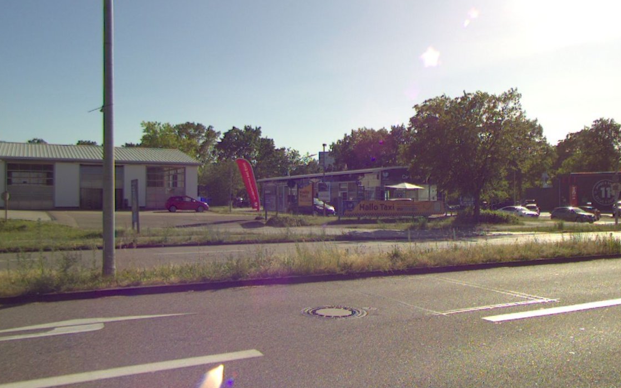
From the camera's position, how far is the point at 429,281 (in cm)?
917

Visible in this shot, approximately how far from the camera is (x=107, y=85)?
861 cm

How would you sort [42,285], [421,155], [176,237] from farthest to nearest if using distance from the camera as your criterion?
[421,155]
[176,237]
[42,285]

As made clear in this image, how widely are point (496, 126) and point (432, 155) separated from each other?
5.41 metres

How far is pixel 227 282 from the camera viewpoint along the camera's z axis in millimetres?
8834

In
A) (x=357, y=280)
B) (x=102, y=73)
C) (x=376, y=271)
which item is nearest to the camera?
(x=102, y=73)

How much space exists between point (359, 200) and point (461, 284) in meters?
28.0

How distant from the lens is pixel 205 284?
8691mm

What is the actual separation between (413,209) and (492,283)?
98.3 ft

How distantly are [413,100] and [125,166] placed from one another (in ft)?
103

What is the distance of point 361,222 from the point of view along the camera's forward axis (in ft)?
106

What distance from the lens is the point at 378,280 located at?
30.5 feet

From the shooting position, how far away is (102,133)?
855 cm

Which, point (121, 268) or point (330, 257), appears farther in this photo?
point (330, 257)

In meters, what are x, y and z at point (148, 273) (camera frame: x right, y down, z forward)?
(-2.51, 1.18, 8.76)

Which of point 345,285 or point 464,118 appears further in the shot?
point 464,118

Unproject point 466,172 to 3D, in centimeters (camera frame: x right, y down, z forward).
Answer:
(944, -127, 3243)

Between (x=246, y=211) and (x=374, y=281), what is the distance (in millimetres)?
30498

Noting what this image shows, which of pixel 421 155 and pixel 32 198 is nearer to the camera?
pixel 421 155

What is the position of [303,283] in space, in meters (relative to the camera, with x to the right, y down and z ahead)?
(-0.10, 1.41, 9.05)

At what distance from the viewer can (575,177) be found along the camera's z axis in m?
77.4

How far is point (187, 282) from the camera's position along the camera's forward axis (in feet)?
28.2

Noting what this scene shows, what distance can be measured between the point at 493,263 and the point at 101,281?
7582 mm
